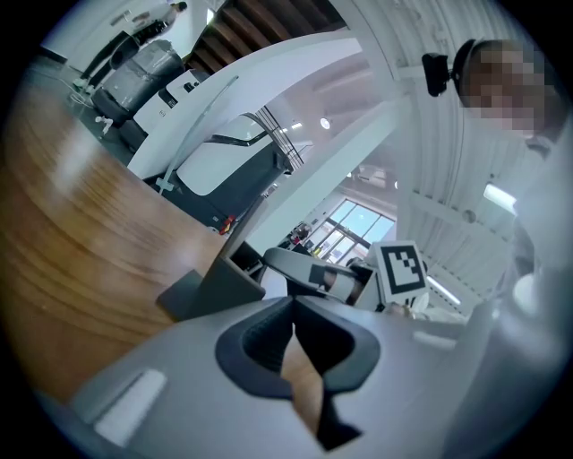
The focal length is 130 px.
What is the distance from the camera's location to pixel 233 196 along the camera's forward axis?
1.05 metres

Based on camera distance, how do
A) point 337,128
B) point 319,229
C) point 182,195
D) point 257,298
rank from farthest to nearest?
point 319,229 > point 337,128 > point 182,195 > point 257,298

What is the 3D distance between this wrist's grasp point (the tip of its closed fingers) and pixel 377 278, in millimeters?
85

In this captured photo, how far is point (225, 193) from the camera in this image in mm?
1014

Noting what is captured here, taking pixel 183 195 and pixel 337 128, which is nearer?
pixel 183 195

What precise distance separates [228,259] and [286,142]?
6810 millimetres

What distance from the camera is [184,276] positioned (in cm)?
15.7

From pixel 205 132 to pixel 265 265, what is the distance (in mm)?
1294

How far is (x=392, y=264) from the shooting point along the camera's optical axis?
0.12 m

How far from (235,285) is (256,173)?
1092mm

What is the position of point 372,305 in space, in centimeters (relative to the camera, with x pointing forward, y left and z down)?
(11.2, -8.5, 7.6)

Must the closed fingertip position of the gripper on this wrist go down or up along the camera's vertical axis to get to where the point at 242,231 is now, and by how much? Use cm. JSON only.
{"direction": "up", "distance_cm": 5.1}

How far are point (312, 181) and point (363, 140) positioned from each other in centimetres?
55.2

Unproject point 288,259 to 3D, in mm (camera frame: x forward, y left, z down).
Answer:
(156, -1, 35)

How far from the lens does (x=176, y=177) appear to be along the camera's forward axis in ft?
2.78

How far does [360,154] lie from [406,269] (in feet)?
3.49

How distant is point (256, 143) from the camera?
0.97 m

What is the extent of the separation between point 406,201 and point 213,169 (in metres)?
2.91

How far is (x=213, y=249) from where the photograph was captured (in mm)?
287

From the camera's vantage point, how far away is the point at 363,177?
18.375 ft

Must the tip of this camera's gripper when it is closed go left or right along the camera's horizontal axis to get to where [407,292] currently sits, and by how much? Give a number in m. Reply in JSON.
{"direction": "right", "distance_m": 0.123}

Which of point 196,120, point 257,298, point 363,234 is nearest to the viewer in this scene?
point 257,298

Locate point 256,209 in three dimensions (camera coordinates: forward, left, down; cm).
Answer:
(12.0, 2.9, -1.8)

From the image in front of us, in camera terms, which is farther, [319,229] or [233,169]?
[319,229]

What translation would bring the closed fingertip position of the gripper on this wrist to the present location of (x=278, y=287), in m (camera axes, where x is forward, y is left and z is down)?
(0.304, 0.037, 0.132)

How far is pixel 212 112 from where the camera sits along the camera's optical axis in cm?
69.6

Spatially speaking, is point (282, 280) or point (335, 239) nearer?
point (282, 280)
